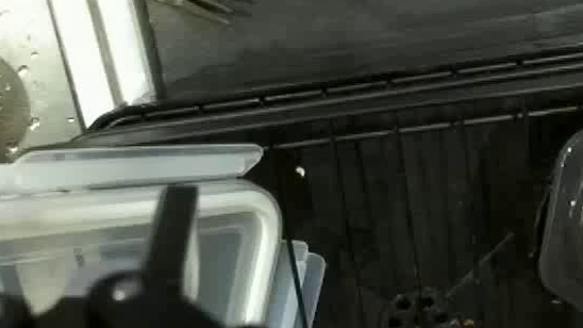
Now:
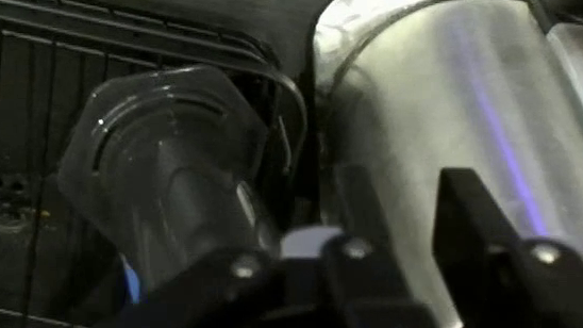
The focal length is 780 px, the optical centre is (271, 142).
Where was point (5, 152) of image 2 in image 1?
[407, 267]
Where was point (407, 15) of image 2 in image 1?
out of view
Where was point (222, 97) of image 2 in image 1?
out of view
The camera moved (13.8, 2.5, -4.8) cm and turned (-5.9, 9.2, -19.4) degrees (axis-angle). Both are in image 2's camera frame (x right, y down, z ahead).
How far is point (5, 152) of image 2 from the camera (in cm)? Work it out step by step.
Match in image 1: (407, 267)
Lens distortion: small
With the camera's turn undone = (407, 267) rotated by (5.9, -9.2, 19.4) degrees = (247, 202)
Disparity in x = 247 − 5 = 242 px
Pixels from centre = 247 − 271 = -24 px
Depth = (focal length × move right − pixels from centre × move ahead) / disparity = (780 × 13.8 − (-24) × (-4.8)) / 242 = (10764 − 115.2) / 242 = 10648.8 / 242 = 44.0 cm
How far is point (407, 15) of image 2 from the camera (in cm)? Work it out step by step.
Match in image 1: out of view, so can't triangulate
Depth by eye ≈ 39.4 cm
